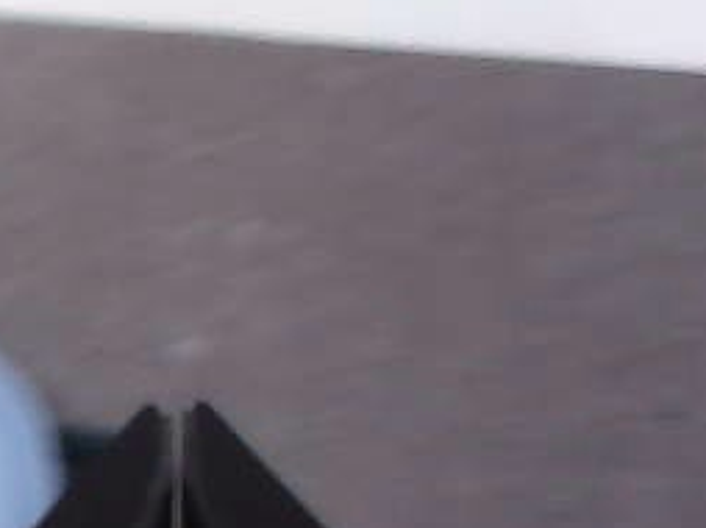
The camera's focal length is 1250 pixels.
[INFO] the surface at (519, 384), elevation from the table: 0.0 cm
